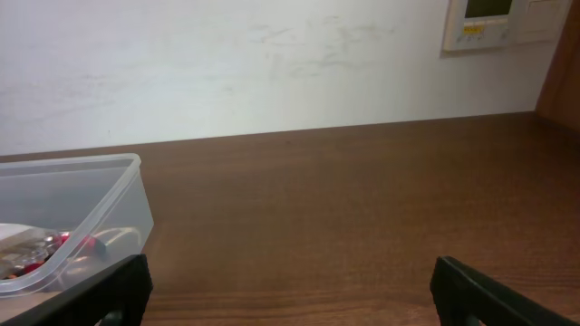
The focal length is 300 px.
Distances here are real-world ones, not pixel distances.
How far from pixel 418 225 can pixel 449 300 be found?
0.29 metres

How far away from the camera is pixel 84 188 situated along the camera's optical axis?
36.2cm

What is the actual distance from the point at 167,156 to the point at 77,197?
209 millimetres

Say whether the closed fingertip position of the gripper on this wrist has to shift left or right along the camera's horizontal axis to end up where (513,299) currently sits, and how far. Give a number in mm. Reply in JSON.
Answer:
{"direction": "right", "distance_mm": 50}

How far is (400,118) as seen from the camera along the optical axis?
2.053 feet

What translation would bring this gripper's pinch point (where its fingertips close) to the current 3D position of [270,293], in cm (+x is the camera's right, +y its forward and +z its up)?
(-1.6, 18.9, -9.3)

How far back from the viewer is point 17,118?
1.951 feet

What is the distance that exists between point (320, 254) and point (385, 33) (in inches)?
16.78

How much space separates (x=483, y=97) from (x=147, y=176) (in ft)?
2.21

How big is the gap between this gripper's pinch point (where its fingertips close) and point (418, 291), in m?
0.23

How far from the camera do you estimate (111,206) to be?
10.92 inches

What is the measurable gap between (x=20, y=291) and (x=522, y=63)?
79.7cm

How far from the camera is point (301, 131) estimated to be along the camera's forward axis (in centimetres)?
62.1

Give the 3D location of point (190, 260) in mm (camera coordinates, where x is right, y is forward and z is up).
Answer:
(-108, 328, -110)

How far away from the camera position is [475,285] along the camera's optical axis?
0.240ft

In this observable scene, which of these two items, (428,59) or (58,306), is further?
(428,59)

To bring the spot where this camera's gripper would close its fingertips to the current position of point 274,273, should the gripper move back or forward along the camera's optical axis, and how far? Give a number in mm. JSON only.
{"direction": "forward", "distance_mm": 210}

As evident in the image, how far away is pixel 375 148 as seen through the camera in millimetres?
531

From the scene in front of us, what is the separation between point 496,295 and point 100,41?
2.160 ft

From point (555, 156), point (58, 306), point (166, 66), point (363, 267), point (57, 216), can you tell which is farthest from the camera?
point (166, 66)

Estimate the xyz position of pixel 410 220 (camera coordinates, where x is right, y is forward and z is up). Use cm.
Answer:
(15.1, 36.1, -7.2)

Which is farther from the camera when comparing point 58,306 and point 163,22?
point 163,22

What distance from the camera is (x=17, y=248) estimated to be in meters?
0.35

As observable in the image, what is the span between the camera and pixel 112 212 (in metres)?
0.28

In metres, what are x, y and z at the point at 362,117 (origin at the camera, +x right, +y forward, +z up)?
(0.158, 0.622, 0.094)

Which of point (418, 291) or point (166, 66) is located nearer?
point (418, 291)

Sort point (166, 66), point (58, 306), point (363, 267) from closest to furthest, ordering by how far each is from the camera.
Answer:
point (58, 306), point (363, 267), point (166, 66)
